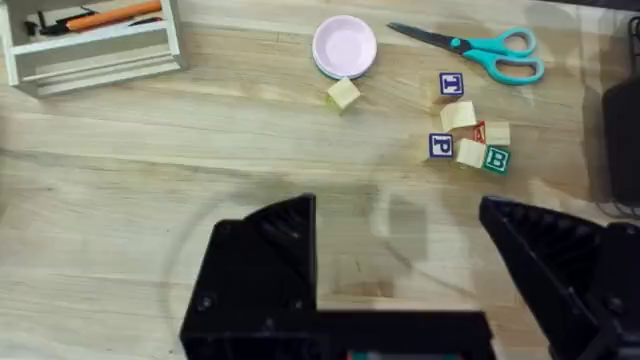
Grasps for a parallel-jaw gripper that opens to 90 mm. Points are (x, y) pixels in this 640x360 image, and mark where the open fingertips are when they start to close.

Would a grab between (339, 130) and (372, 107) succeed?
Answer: No

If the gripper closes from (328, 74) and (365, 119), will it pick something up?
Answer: Yes

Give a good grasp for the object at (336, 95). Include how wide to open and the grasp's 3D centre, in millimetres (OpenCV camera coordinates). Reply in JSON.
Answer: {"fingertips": [[314, 87], [370, 108]], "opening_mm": 75, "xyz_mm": [32, -109, 461]}

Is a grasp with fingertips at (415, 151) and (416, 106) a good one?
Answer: No

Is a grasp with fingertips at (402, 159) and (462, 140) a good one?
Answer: Yes

